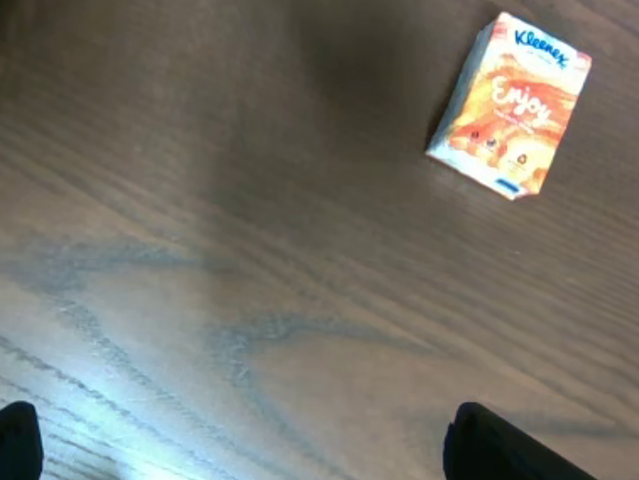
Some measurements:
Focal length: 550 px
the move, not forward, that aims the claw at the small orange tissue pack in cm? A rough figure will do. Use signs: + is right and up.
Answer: [12, 1]
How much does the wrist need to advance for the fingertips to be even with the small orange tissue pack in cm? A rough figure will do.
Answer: 17
